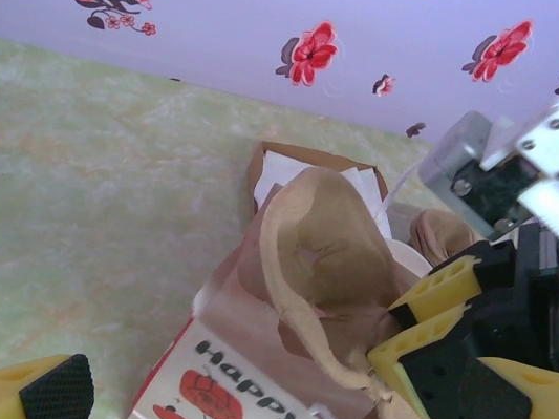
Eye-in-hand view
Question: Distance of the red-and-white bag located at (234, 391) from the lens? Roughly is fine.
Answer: 25 cm

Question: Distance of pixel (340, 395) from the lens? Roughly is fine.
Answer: 22 cm

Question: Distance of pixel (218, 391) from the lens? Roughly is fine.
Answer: 26 cm

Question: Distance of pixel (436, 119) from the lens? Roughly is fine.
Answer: 84 cm

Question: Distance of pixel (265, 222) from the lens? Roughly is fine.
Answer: 18 cm

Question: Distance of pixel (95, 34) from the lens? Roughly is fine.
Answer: 62 cm

